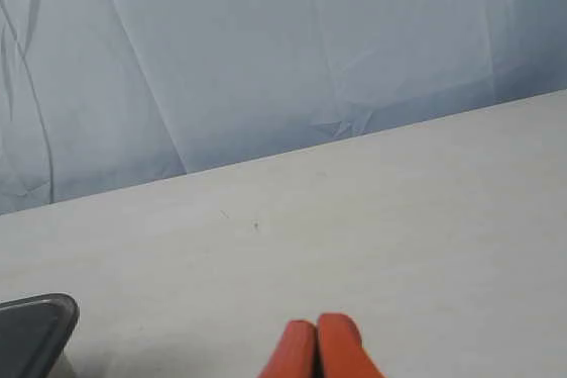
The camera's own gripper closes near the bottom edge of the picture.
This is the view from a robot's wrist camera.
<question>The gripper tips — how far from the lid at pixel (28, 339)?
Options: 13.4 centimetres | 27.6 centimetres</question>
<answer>27.6 centimetres</answer>
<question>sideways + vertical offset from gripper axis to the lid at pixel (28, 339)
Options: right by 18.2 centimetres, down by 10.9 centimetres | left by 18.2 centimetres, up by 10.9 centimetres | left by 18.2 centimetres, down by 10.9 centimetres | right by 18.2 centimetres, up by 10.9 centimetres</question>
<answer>left by 18.2 centimetres, down by 10.9 centimetres</answer>
